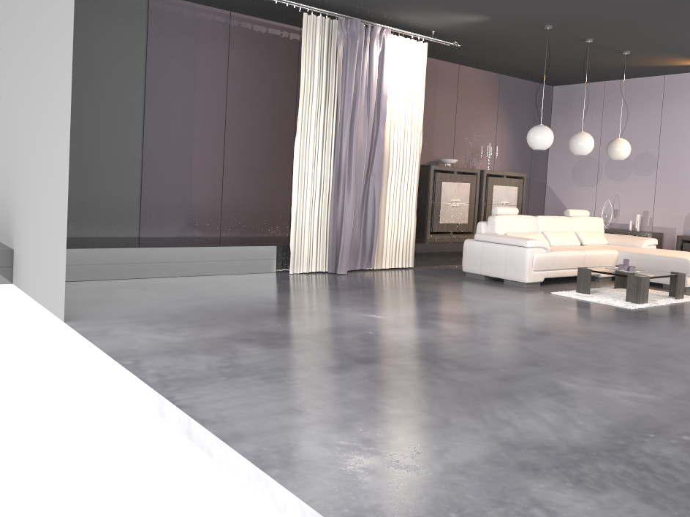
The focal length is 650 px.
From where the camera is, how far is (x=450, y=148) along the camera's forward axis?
10.1 m

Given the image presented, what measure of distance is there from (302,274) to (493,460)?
15.7 ft

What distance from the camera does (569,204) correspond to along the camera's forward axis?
11358 millimetres

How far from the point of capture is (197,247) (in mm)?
6592

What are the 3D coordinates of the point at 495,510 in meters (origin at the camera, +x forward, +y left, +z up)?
(2.12, -0.48, -0.80)

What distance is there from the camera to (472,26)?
7.65 meters

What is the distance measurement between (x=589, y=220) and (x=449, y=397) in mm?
6473

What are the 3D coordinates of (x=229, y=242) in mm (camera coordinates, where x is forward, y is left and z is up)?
(7201, 1282, 176)

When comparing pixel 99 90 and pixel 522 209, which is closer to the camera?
pixel 99 90

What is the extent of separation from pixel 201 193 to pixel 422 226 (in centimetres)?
343

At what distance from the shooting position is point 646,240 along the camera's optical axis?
28.1 ft

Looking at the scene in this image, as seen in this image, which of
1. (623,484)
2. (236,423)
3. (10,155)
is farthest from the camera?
(10,155)

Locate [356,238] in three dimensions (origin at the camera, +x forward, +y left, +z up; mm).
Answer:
(7526, -132, 235)

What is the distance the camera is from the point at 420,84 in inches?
315

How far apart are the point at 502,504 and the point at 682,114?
9410 mm

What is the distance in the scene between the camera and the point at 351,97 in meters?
7.15

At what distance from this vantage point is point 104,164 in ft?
22.7

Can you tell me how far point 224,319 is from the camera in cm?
467

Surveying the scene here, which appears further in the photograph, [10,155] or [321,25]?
[321,25]

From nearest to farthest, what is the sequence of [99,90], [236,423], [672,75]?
[236,423]
[99,90]
[672,75]

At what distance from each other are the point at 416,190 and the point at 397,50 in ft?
5.71

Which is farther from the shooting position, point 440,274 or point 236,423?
point 440,274

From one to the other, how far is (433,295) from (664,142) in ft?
19.6
